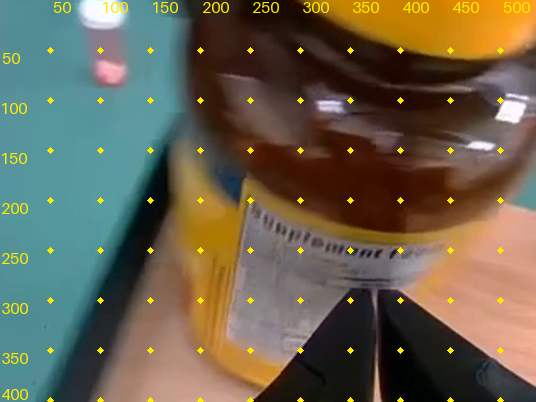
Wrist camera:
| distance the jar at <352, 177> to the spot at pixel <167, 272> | 95 millimetres. |
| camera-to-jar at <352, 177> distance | 105 millimetres. |
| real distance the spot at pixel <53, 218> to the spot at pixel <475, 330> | 263 millimetres. |
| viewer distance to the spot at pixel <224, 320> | 151 millimetres. |
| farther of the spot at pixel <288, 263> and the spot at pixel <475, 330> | The spot at pixel <475, 330>. |
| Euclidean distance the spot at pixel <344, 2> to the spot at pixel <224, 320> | 90 millimetres. |
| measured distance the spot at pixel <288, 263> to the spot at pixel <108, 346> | 49 millimetres. |
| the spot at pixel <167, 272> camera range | 183 millimetres. |
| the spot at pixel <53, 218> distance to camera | 351 millimetres. |
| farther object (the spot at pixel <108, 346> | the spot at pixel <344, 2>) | The spot at pixel <108, 346>. |
